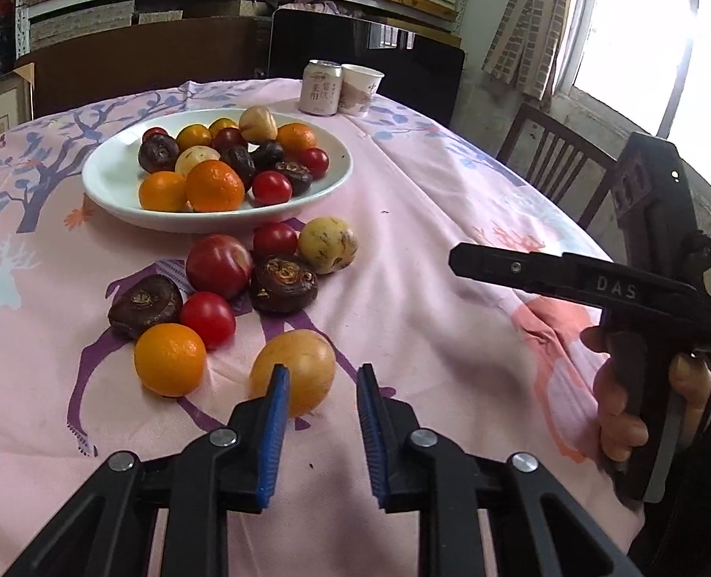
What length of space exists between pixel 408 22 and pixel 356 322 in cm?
155.0

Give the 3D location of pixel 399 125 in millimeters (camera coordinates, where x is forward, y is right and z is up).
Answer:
(517, 80, 275)

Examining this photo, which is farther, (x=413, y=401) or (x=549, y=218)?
(x=549, y=218)

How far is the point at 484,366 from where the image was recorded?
20.3 centimetres

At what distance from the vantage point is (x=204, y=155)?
0.802 feet

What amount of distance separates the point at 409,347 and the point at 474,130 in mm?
1680

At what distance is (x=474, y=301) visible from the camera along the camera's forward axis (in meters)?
0.25

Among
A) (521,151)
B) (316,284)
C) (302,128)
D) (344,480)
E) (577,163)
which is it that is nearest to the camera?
(344,480)

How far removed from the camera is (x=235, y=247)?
0.609 feet

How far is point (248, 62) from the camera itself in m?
0.98

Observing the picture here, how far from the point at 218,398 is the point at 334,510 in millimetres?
80

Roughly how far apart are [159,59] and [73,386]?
3.844ft

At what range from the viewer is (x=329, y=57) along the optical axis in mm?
1038

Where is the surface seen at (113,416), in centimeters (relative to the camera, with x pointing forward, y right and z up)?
(12.6, -11.9, -6.5)

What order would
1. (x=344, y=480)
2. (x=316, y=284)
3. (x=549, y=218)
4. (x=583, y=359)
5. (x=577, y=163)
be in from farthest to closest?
(x=577, y=163) → (x=549, y=218) → (x=583, y=359) → (x=316, y=284) → (x=344, y=480)

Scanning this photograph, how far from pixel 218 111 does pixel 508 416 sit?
0.43 metres

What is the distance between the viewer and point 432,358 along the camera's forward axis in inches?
7.97

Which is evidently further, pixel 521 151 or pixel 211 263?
pixel 521 151

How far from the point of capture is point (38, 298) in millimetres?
150

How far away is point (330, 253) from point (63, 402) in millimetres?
185

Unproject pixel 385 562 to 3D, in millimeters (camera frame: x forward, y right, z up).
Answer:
(112, 17, -122)

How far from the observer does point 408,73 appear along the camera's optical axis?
1.24 m

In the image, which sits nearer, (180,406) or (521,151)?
(180,406)
